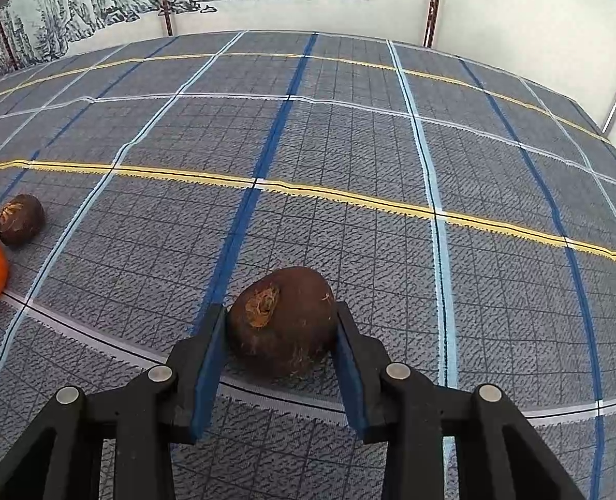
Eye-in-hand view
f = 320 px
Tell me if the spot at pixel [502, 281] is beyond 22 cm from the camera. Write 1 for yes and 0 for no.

0

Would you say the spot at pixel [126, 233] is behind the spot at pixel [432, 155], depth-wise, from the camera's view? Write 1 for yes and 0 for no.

0

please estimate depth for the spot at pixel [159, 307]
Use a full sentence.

The distance from the camera to the spot at pixel [159, 307] is 12.8 cm.

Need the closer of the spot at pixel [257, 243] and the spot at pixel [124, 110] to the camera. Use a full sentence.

Of the two, the spot at pixel [257, 243] and the spot at pixel [124, 110], the one nearest the camera is the spot at pixel [257, 243].

